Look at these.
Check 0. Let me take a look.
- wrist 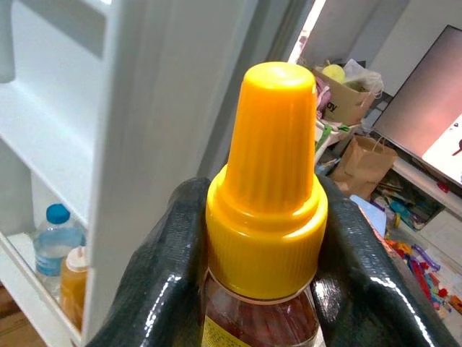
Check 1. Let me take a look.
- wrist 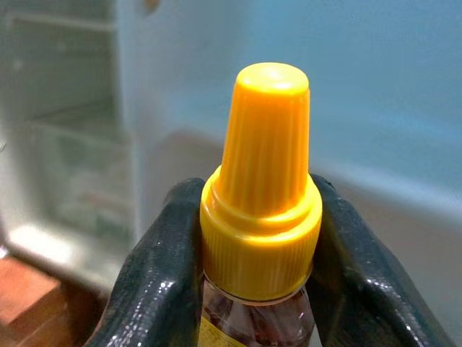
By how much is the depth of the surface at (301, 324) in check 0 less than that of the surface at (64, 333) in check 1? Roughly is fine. 52 cm
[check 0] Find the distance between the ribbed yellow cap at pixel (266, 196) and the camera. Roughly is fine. approximately 6 cm
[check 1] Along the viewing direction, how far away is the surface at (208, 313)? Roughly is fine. approximately 8 cm
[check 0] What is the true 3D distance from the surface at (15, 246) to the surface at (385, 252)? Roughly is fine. approximately 72 cm
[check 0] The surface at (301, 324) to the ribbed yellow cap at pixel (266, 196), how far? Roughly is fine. approximately 4 cm
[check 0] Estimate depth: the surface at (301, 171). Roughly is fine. approximately 6 cm
